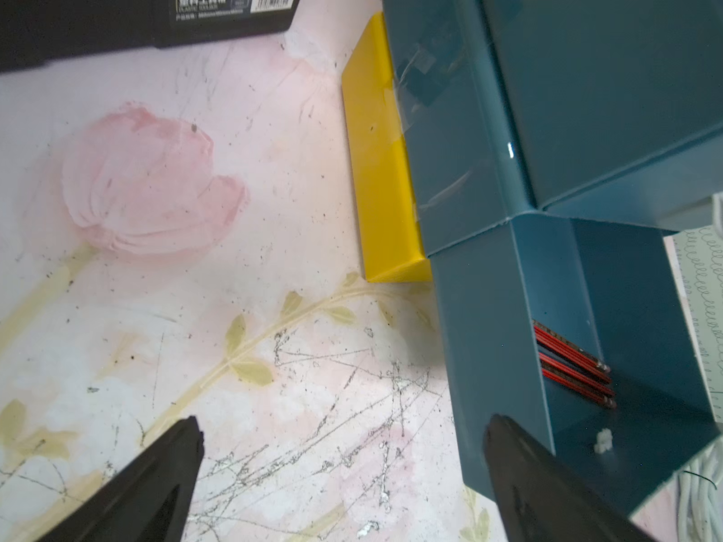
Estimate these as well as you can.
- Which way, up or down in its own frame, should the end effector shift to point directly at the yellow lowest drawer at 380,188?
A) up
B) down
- A
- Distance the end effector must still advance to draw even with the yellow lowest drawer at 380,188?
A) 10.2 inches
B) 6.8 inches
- B
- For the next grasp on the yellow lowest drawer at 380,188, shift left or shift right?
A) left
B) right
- B
